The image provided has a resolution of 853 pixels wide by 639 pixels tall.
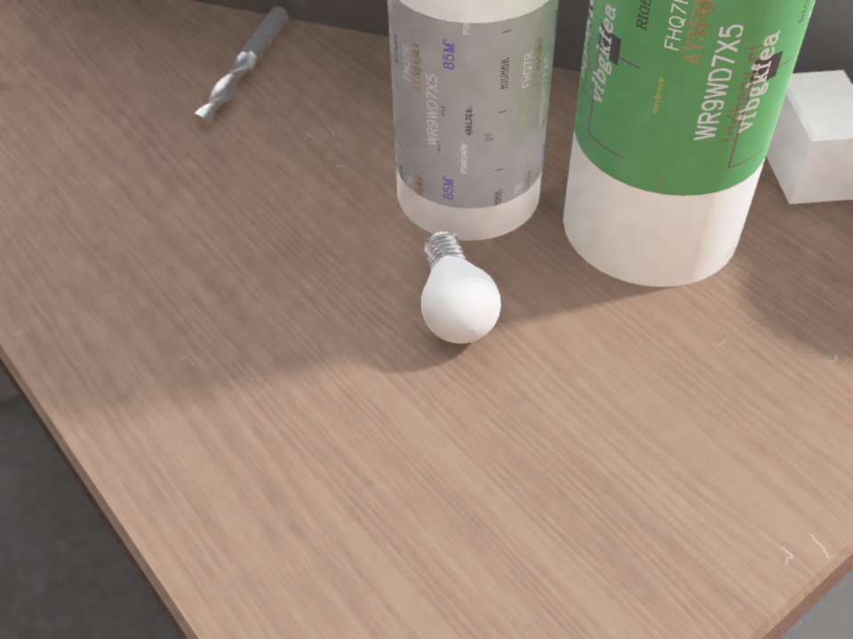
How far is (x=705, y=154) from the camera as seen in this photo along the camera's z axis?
0.928ft

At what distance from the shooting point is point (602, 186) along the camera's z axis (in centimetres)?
30.6

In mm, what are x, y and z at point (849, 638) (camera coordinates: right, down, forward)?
(494, 373, 1161)

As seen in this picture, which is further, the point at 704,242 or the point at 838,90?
the point at 838,90

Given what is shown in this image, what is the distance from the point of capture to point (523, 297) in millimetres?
323

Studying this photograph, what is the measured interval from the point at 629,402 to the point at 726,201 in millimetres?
68

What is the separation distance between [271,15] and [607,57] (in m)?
0.19

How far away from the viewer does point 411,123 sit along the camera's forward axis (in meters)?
0.31

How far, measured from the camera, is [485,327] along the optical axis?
0.980ft

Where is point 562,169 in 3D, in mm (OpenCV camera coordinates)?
(50, -55, 363)

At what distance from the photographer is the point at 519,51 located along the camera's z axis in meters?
0.29

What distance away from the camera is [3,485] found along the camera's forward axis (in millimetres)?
1313

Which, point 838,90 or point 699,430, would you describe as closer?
point 699,430

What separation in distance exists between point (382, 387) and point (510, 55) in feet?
0.34

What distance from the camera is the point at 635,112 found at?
0.914 feet

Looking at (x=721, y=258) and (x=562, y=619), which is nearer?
(x=562, y=619)

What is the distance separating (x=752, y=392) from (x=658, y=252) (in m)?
0.05
